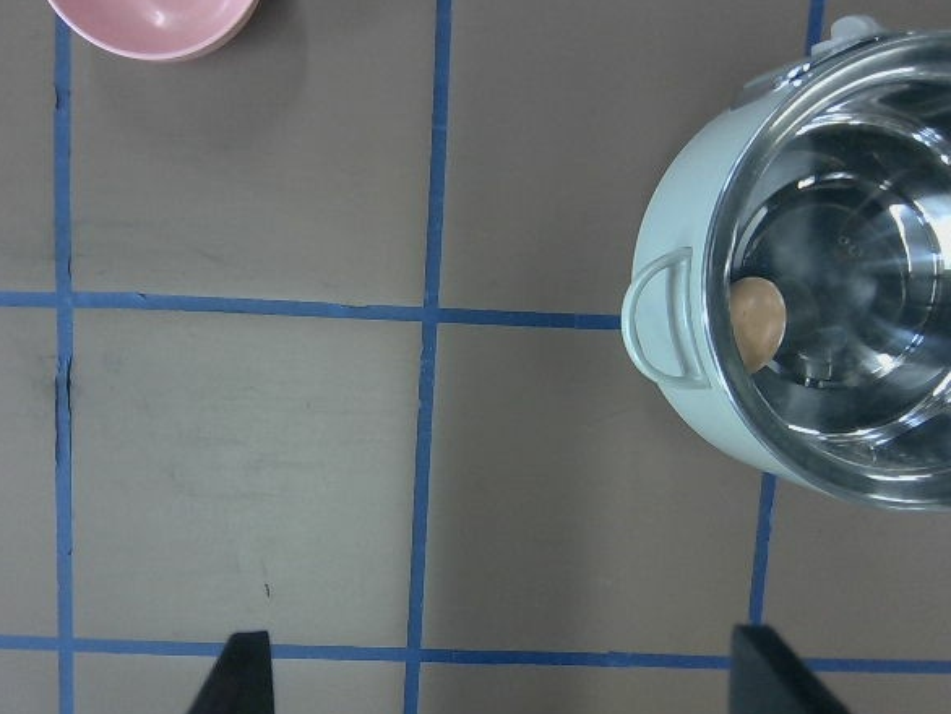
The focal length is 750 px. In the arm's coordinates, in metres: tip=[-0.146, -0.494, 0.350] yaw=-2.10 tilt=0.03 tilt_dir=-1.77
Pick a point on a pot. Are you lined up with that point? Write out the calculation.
Pot: pixel (812, 193)
Where the gripper would land: (442, 410)
Gap right in the picture ≈ 0.228 m
Gap up in the picture ≈ 0.137 m
Picture right, in the arm's axes = (cos(yaw), sin(yaw)) = (cos(-2.10), sin(-2.10)) = (-0.505, -0.863)
Picture up, in the arm's axes = (-sin(yaw), cos(yaw)) = (0.863, -0.505)
Move = gap right × picture right + gap up × picture up = 0.228 × (-0.505, -0.863) + 0.137 × (0.863, -0.505) = (0.003, -0.266) m
Target = tip + move = (-0.146, -0.494) + (0.003, -0.266) = (-0.143, -0.760) m
Length of the move = √(0.003² + (-0.266)²) = 0.266 m
Lined up (within 0.02 m)? 0.266 ≥ 0.02, so no
